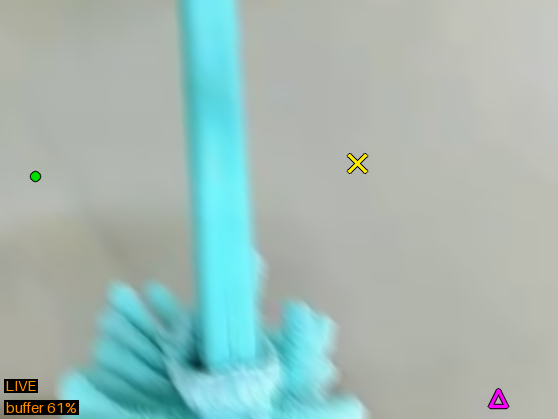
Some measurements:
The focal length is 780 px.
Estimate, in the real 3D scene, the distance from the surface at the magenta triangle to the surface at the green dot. 12.5 in
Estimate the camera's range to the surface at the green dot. 15.0 in
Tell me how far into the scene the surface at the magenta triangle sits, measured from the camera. 19.2 in
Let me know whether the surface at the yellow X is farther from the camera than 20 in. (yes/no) no
